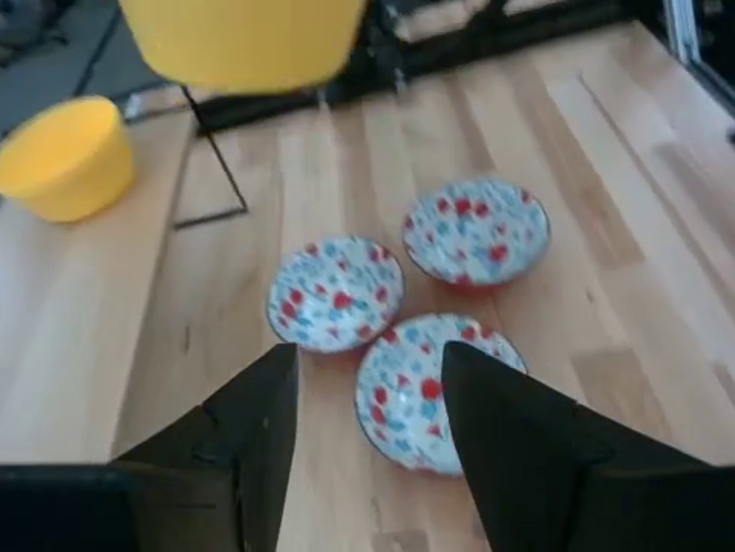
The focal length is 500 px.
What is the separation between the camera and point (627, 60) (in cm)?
61.1

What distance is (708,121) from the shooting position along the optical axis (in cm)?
52.4

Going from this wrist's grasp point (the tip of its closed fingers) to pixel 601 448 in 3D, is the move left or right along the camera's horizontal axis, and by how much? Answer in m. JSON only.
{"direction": "right", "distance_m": 0.028}

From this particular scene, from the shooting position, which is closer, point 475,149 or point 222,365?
point 222,365

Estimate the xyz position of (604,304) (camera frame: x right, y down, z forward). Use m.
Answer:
(0.194, 0.024, 0.423)

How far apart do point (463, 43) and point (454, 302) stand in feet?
1.285

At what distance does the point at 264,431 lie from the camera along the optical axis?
0.230ft

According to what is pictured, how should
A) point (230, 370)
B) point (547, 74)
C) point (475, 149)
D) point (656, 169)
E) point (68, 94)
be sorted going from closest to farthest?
point (230, 370) < point (656, 169) < point (475, 149) < point (547, 74) < point (68, 94)

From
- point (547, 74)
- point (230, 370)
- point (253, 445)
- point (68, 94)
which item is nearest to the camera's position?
point (253, 445)

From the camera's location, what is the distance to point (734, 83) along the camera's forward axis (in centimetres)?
72.5

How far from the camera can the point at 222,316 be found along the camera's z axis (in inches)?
19.70

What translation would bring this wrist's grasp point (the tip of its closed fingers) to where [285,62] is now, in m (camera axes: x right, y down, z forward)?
(-0.035, -0.108, 0.093)

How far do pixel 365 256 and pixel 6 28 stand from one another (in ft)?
14.104

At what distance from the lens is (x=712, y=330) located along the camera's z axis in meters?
0.391

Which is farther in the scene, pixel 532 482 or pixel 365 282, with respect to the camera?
pixel 365 282

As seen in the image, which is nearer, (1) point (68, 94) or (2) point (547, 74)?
(2) point (547, 74)

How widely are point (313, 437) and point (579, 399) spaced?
0.207 meters

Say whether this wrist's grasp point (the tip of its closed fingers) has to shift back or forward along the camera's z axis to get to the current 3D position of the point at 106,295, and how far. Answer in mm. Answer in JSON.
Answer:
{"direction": "forward", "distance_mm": 232}

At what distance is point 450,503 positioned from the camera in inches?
13.86

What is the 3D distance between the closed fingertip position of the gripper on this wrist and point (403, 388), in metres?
0.270

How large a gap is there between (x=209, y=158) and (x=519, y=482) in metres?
0.685

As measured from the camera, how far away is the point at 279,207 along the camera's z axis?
586 millimetres

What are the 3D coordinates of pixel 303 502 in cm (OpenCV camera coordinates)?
(-4.9, 17.2, 37.2)

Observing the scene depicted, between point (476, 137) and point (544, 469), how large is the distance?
1.836ft

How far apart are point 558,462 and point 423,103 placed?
2.091ft

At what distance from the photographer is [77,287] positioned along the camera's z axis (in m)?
0.354

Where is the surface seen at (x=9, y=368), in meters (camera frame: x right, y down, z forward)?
(-0.245, 0.064, 0.318)
